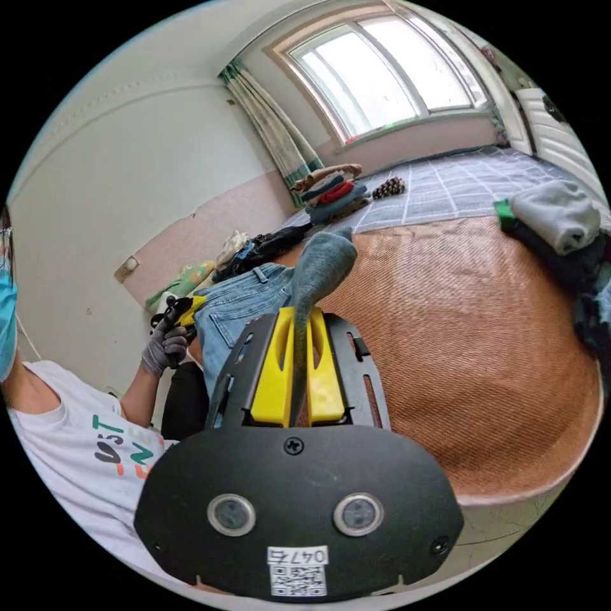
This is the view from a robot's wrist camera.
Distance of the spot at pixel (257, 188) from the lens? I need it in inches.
Approximately 92.7in.
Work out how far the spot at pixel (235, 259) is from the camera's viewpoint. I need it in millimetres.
Its depth is about 1285mm.
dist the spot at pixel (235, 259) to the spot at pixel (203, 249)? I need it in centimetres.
roughly 100.3cm
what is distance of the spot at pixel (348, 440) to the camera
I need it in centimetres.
Somewhere near 4.8cm.
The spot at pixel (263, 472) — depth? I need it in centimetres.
Close to 3.9cm.
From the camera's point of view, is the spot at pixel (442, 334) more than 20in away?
no
